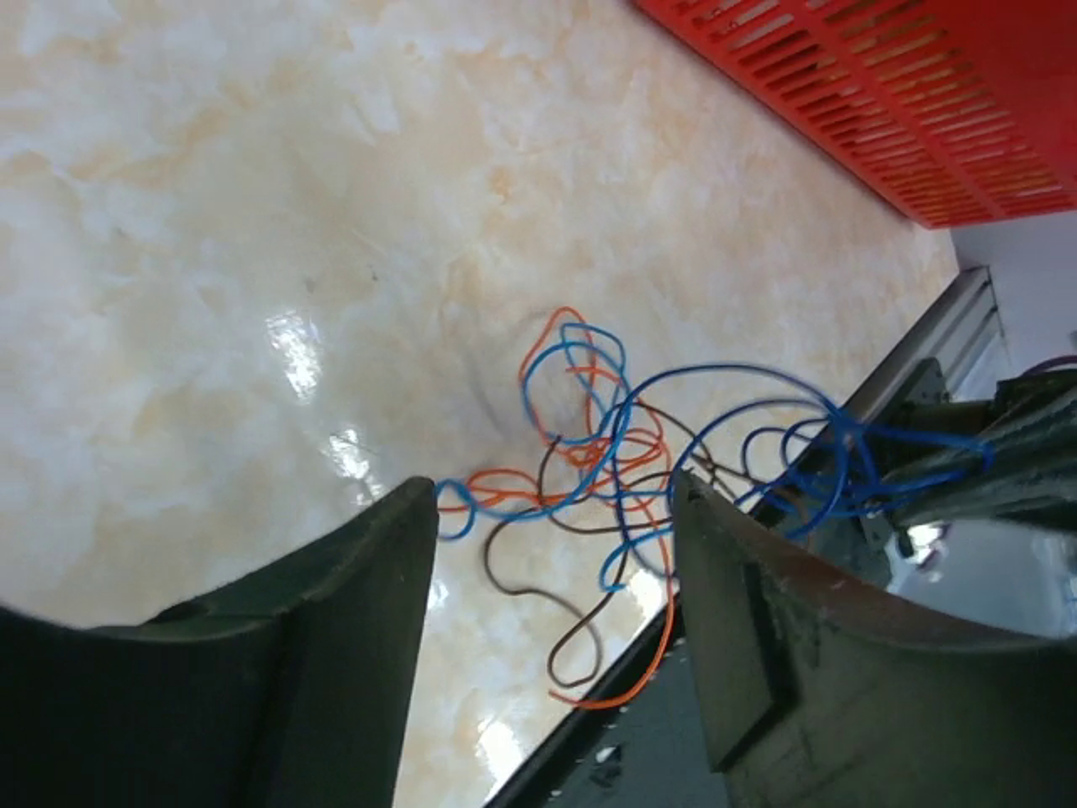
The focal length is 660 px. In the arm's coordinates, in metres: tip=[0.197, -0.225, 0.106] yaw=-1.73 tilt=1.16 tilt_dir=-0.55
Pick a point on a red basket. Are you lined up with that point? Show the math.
Red basket: at (944, 100)
Spot straight below the gripper: (368, 492)
Offset right in the image ≈ 0.296 m
Offset up in the image ≈ 0.223 m
Image right, in the arm's axes = (cos(yaw), sin(yaw)) = (cos(-1.73), sin(-1.73)) = (-0.159, -0.987)
Image up, in the arm's axes = (-sin(yaw), cos(yaw)) = (0.987, -0.159)
Move = offset right * image right + offset up * image up = 0.296 * (-0.159, -0.987) + 0.223 * (0.987, -0.159) = (0.173, -0.328) m
Target = tip + move = (0.197, -0.225) + (0.173, -0.328) = (0.370, -0.553) m
Length of the move = sqrt(0.173^2 + (-0.328)^2) = 0.371 m
Lined up (within 0.02 m)? 0.371 >= 0.02, so no
